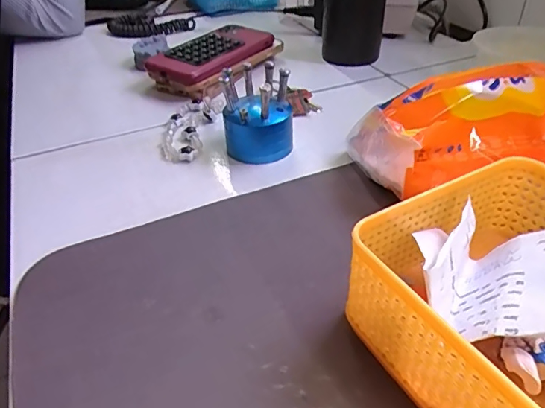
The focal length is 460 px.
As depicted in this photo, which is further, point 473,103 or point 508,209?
point 473,103

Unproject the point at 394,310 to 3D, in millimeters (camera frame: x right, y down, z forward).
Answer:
(55, 47, 206)

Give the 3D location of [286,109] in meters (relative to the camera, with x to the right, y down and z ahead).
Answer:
(0.012, -0.080, 0.387)

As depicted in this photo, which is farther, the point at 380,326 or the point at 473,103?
the point at 473,103

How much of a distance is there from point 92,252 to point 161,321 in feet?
0.28

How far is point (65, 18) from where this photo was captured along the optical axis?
2.085ft

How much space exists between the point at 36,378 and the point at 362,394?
166 millimetres

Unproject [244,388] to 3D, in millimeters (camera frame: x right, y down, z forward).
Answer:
(-14, 91, 228)

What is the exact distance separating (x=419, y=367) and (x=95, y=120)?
1.846 feet

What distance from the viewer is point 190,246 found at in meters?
0.31

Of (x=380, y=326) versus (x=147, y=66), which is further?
(x=147, y=66)

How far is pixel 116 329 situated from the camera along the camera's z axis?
0.857 ft

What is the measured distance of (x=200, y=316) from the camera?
0.27m

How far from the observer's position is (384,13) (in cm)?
53.6

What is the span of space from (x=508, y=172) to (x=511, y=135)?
90 mm

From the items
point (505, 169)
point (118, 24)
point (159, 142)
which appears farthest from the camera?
point (118, 24)

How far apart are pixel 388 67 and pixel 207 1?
0.33 meters

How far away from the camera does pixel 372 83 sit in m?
0.52

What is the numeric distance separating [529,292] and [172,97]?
1.338 ft

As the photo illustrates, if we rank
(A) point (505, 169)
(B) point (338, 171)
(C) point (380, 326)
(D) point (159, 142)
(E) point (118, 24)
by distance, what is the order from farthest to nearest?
(E) point (118, 24) → (D) point (159, 142) → (B) point (338, 171) → (A) point (505, 169) → (C) point (380, 326)

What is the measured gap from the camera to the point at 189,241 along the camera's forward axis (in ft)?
1.03

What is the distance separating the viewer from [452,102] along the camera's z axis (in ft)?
1.05

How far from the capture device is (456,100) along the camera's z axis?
1.051ft
